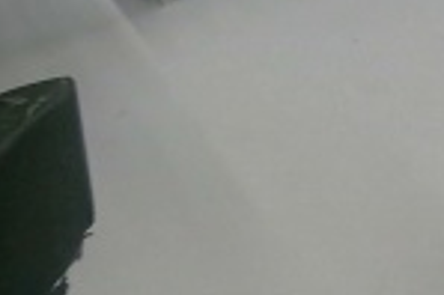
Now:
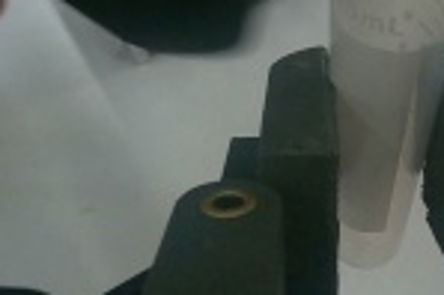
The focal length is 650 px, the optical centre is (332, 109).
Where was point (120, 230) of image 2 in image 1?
[149, 127]
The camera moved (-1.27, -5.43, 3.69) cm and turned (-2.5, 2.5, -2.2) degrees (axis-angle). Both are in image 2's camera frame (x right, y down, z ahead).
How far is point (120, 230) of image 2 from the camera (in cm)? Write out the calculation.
Same point in image 1: (149, 127)
Lens distortion: small
Without the rotation = (149, 127) rotated by (2.5, -2.5, 2.2) degrees = (118, 91)
Shift in y = 91 - 230 = -139 px
Pixels from centre = 91 - 109 = -18 px
Depth = (focal length × move down - pixels from centre × move ahead) / shift = (650 × (-5.43) - (-18) × 3.69) / (-139) = (-3529.5 - (-66.42)) / (-139) = -3463.08 / (-139) = 24.9 cm
